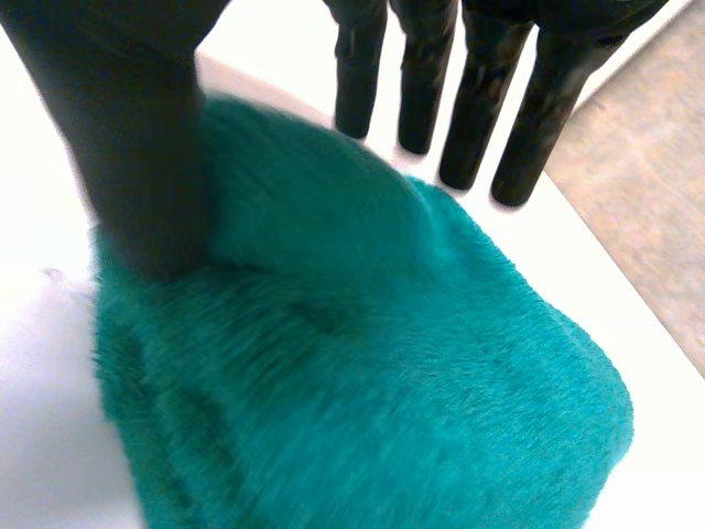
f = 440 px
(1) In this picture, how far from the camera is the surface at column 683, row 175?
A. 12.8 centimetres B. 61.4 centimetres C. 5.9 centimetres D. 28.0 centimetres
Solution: B. 61.4 centimetres
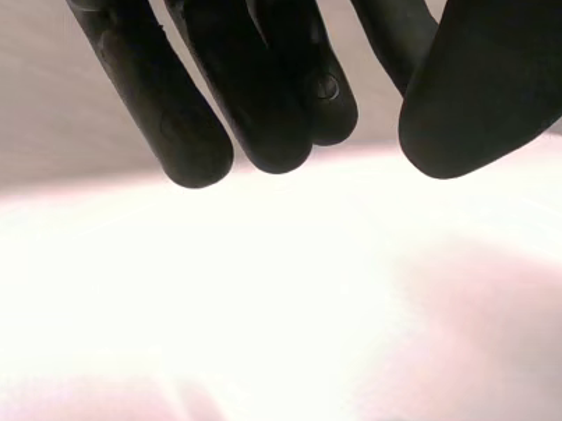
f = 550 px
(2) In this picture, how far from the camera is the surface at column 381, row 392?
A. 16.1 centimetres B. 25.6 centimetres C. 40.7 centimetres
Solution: B. 25.6 centimetres
